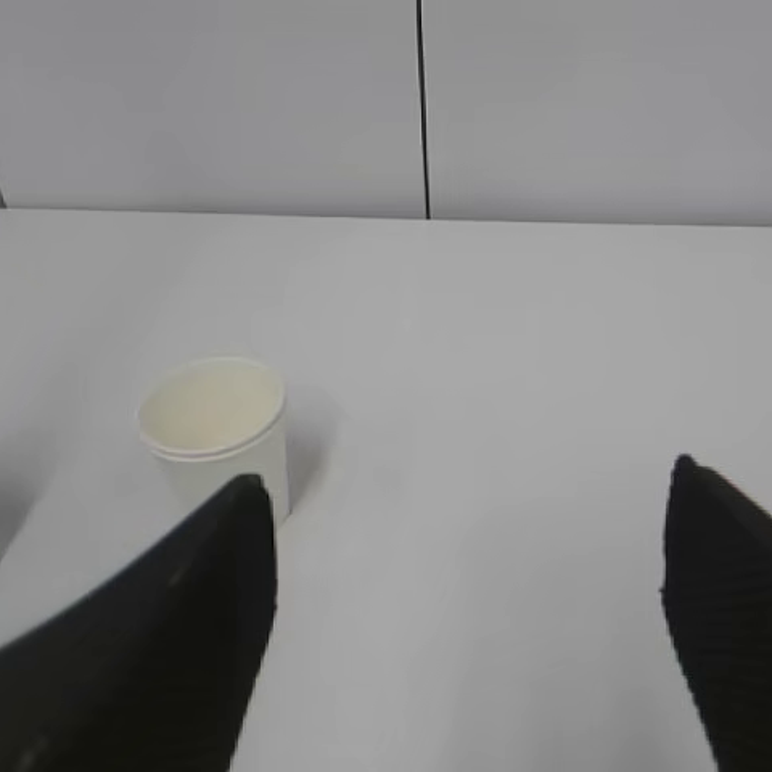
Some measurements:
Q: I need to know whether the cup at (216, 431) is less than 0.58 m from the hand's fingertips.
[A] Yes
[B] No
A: A
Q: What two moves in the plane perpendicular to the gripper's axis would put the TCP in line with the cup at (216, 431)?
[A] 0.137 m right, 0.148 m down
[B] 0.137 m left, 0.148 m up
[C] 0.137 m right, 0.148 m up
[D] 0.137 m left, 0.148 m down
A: D
